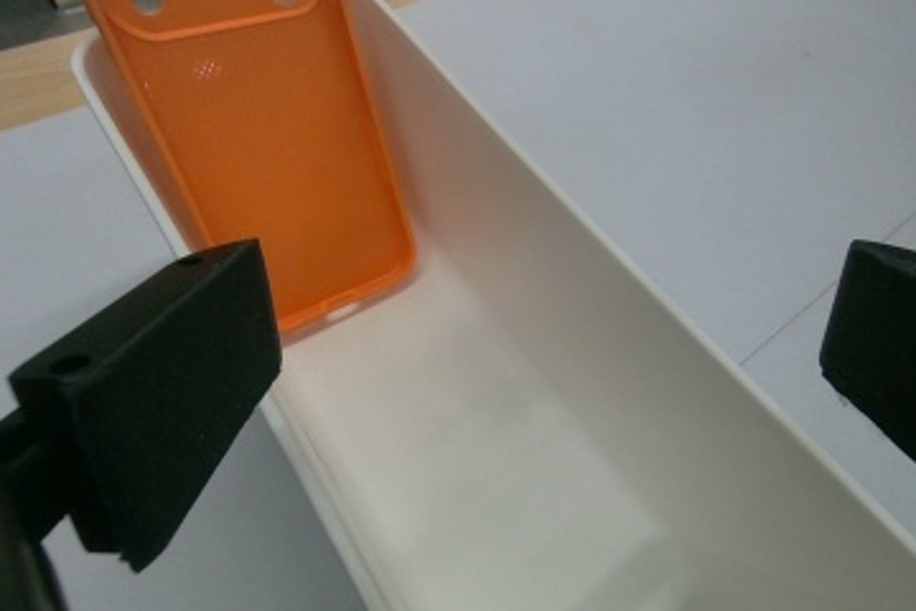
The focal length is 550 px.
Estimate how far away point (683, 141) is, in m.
0.31
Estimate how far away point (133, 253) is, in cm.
23.6
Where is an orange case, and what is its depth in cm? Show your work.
Pixel: (286, 154)
Opposite edges: (171, 174), (369, 94)
Apparent span = sqrt((369 - 171)^2 + (174 - 94)^2) = 214 px
True span ≈ 7.4 cm
Depth = focal length * true span / apparent span = 550 * 7.4 / 214 = 19.0 cm
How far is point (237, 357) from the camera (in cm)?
7.8
